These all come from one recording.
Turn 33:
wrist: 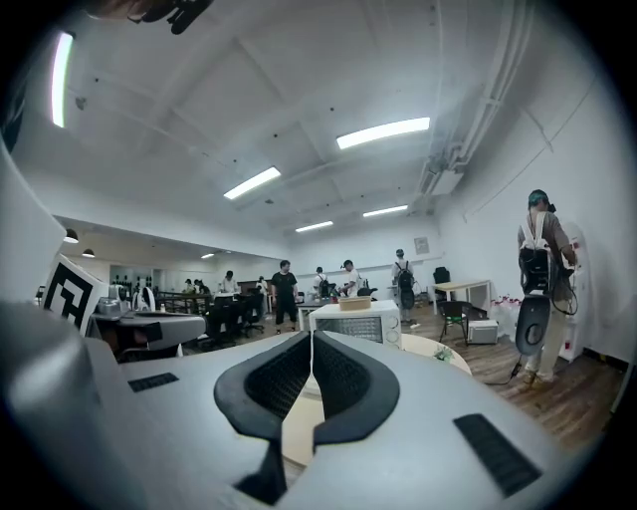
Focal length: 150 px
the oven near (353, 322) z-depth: 86cm
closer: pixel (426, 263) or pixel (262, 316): Pixel (262, 316)
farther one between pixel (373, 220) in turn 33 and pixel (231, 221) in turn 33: Pixel (373, 220) in turn 33
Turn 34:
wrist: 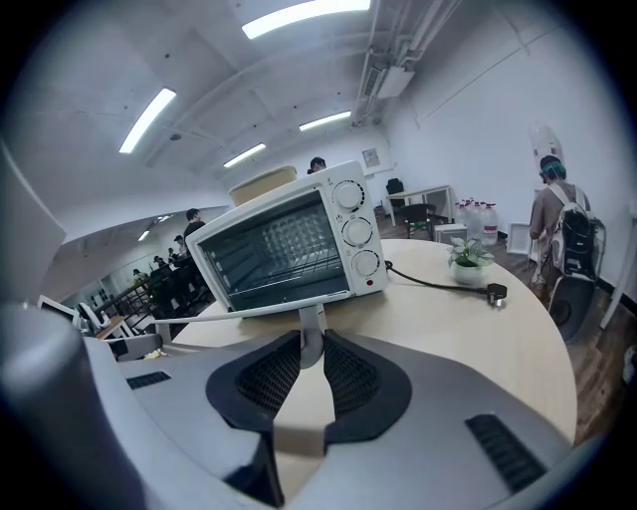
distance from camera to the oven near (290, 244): 54cm
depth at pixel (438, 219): 258cm
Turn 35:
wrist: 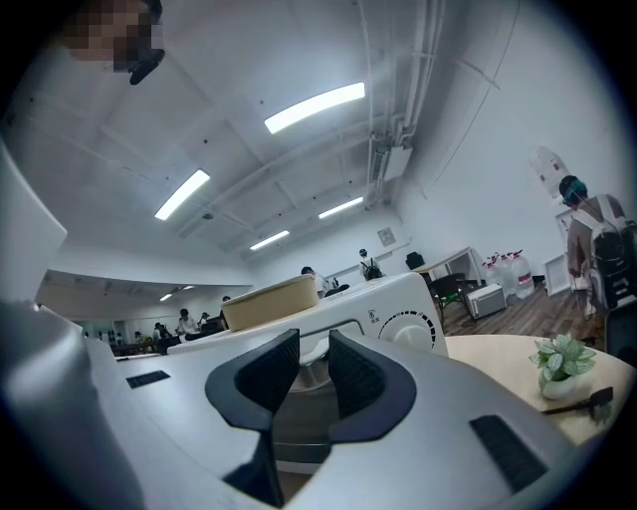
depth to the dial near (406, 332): 10cm
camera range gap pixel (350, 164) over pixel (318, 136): 84cm
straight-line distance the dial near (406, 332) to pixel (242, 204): 371cm
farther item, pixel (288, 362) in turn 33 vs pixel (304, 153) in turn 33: Pixel (304, 153) in turn 33
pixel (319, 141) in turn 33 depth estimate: 231cm
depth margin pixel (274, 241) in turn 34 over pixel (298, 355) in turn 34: 45cm
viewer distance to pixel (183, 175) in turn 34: 291cm
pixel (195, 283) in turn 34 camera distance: 232cm
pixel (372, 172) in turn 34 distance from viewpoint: 394cm
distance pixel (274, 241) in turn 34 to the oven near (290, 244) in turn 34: 6cm
